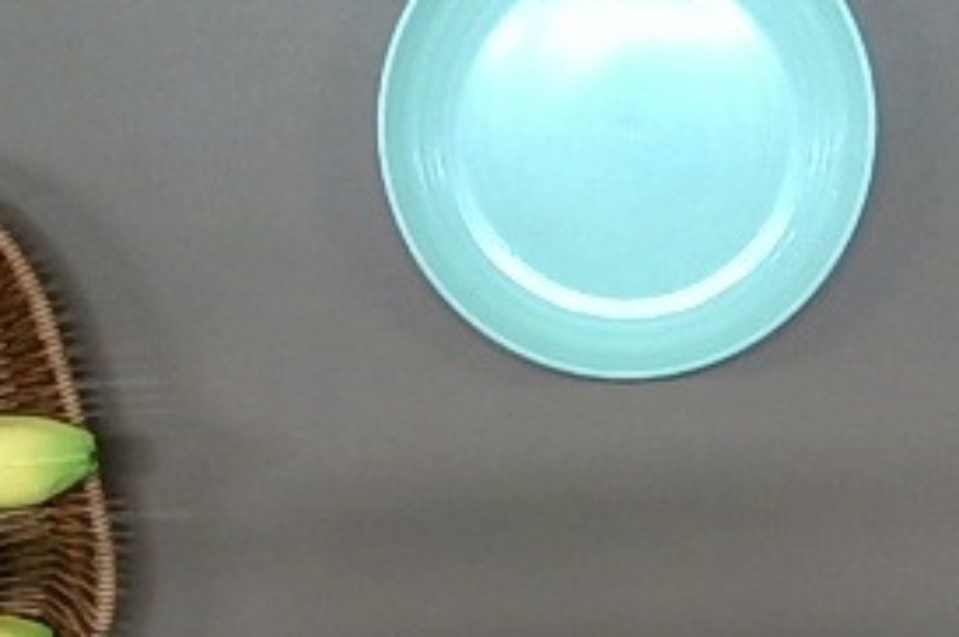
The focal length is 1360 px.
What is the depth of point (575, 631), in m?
0.600
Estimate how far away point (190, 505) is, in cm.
59.7
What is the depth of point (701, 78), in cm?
55.1
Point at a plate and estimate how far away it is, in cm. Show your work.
Location: (628, 82)
Endpoints: (379, 124), (876, 124)
Apparent size = 876 - 379 = 497 px
Actual size ≈ 19.8 cm
Distance = focal length × actual size / apparent size = 1360 × 19.8 / 497 = 54.2 cm
